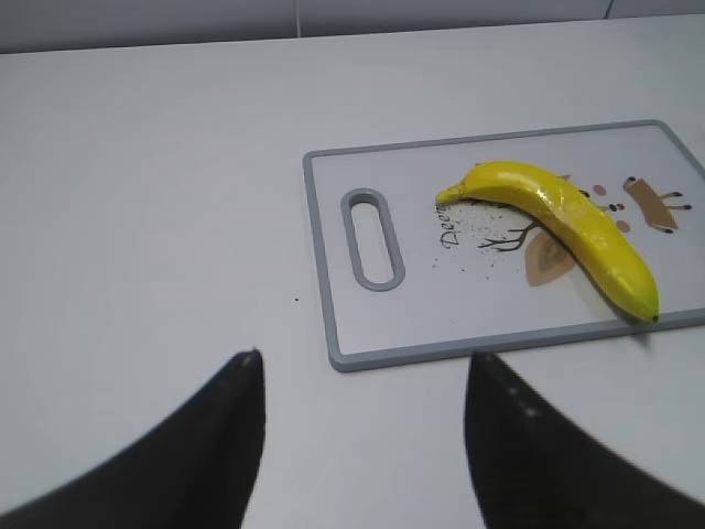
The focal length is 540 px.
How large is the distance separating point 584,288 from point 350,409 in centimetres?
19.8

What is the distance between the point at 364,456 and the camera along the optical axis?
336mm

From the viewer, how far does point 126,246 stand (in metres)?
0.446

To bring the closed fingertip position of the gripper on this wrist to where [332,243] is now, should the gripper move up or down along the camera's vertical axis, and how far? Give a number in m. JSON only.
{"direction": "up", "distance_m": 0.037}

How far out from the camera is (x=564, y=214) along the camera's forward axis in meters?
0.422

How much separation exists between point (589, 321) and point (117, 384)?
13.07 inches

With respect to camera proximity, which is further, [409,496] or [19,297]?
[19,297]

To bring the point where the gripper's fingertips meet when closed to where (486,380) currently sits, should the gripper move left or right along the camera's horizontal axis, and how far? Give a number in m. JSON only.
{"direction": "right", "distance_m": 0.023}

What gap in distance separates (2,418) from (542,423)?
1.248 ft

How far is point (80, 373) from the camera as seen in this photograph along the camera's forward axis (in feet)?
1.227

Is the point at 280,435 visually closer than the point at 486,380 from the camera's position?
No

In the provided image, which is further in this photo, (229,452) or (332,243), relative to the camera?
(332,243)

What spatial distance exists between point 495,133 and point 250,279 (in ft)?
0.931

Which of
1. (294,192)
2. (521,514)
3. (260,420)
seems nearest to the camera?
(521,514)

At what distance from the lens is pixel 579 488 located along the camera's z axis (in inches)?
2.74

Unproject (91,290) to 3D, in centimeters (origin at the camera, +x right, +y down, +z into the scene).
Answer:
(-20.2, 3.2, 41.8)

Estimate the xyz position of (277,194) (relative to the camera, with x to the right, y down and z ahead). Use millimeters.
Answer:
(-70, -49, 485)

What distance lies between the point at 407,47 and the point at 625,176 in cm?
29.4

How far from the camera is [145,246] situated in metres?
0.446

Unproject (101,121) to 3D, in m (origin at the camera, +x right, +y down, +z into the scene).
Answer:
(-0.258, -0.129, 0.555)

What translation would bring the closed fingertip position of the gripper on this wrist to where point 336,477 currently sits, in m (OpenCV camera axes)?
(-0.013, 0.106, 0.208)

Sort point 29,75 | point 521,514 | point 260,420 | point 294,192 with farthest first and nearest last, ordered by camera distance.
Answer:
point 29,75 → point 294,192 → point 260,420 → point 521,514

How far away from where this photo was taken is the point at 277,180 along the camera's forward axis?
1.631 feet

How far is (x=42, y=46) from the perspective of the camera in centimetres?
65.9

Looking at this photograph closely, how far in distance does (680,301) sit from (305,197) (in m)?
0.306

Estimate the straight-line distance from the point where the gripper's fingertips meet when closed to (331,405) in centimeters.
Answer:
24.9

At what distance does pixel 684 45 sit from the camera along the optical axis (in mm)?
639
